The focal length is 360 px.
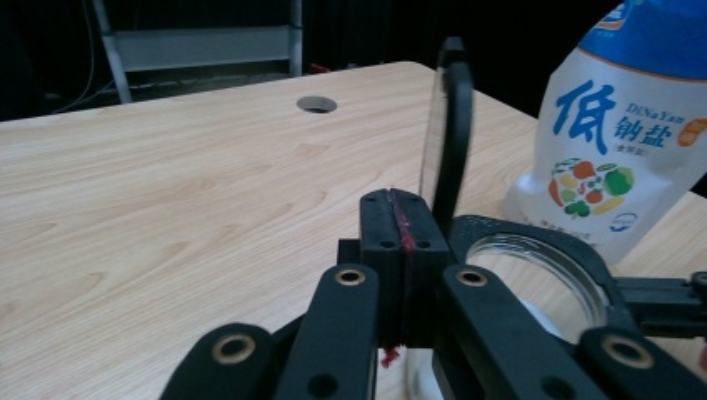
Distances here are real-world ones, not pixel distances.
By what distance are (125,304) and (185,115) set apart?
0.24 meters

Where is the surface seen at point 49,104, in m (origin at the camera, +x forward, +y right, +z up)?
(1.322, -1.122, 0.355)

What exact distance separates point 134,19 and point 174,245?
1439 mm

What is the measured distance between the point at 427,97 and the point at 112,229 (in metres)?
0.40

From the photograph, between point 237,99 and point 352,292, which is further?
point 237,99

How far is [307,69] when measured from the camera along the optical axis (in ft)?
5.79

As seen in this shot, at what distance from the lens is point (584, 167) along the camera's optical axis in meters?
0.24

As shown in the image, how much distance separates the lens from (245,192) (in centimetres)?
30.0

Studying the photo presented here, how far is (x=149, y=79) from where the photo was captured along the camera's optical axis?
1424 mm

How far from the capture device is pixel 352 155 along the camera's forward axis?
1.190ft

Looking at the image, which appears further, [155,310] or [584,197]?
[584,197]

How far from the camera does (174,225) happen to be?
26.1cm

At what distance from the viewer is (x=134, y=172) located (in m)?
0.30

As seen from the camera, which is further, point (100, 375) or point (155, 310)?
point (155, 310)

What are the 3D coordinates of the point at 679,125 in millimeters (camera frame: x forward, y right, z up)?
(213, 193, 44)

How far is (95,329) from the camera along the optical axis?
0.20 meters

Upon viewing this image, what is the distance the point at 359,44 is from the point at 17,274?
72.74 inches
